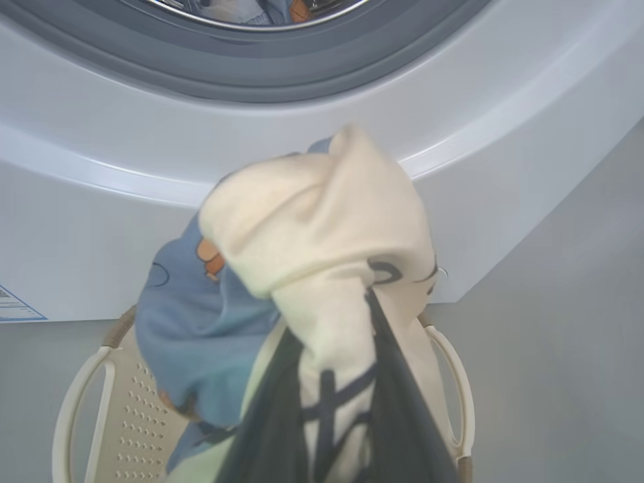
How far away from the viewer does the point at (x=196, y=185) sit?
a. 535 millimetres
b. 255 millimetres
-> b
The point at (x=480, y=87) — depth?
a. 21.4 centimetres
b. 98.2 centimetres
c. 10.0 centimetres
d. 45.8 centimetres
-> a
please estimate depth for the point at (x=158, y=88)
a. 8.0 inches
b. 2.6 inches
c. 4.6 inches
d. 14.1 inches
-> a
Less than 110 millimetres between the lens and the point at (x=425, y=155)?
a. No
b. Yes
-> a
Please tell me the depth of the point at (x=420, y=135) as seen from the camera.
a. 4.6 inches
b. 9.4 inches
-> b
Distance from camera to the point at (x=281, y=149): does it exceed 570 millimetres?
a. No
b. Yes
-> a
